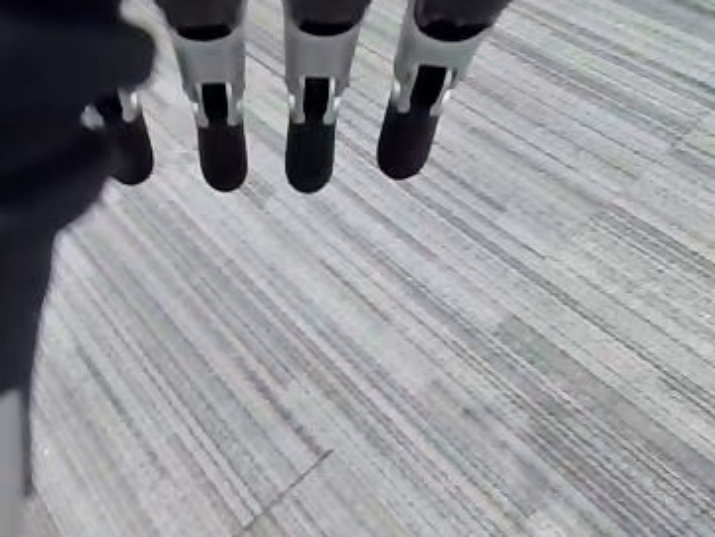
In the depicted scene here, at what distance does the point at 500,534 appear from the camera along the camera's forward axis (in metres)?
0.438

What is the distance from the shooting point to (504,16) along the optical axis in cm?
69.3

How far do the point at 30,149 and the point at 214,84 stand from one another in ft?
0.328

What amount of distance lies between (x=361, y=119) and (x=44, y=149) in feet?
1.999

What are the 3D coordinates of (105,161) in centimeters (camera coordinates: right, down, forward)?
(-2.4, -1.0, 5.8)

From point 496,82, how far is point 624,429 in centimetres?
36.0

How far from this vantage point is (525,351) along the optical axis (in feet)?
1.653

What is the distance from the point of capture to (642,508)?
439mm

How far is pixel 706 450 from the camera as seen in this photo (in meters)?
0.455

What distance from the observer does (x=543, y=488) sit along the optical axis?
45.1 cm

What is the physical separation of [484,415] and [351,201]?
23.6cm

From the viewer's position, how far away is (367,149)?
0.625 metres

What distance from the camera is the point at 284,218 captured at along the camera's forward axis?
0.596 m

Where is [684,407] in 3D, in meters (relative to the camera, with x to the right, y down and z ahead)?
(0.237, 0.103, 0.470)

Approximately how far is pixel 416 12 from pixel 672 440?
0.452 metres

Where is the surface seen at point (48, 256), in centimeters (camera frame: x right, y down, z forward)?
(-3.0, -0.1, 5.8)

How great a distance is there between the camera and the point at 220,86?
0.478ft
